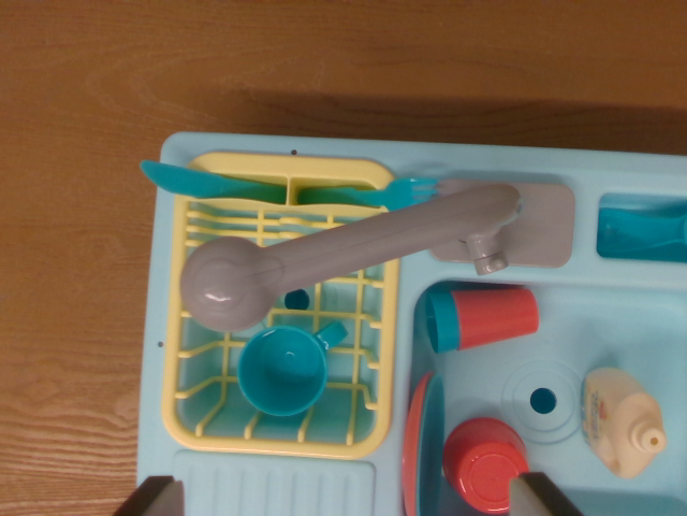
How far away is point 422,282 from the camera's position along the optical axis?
401 mm

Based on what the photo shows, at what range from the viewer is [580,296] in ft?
1.499

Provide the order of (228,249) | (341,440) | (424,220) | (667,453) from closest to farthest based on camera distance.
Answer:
(228,249) < (424,220) < (341,440) < (667,453)

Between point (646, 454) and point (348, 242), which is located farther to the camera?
point (646, 454)

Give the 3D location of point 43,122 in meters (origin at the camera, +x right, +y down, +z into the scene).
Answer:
(-0.240, -0.112, 0.521)

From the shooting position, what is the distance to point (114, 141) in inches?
20.38

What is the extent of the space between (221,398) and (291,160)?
0.558 ft

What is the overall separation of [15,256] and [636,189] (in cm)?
45.2

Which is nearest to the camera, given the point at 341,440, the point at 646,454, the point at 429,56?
the point at 646,454

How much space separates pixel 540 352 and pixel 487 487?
101 millimetres

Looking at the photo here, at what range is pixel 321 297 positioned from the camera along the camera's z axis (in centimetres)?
46.3

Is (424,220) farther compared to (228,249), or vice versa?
(424,220)

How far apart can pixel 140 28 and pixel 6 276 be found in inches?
8.69

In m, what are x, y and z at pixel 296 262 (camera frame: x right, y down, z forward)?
(-0.017, -0.001, 0.218)

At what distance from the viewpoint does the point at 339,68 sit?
50.9cm

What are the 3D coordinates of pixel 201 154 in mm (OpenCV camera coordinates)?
(-92, -70, 412)

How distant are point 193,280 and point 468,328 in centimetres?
24.7

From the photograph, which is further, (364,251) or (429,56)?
(429,56)

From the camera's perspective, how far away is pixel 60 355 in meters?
0.515

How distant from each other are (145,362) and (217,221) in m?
0.103

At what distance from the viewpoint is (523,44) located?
1.645 ft

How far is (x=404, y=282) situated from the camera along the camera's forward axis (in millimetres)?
401

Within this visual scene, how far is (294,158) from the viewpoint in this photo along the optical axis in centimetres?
40.2
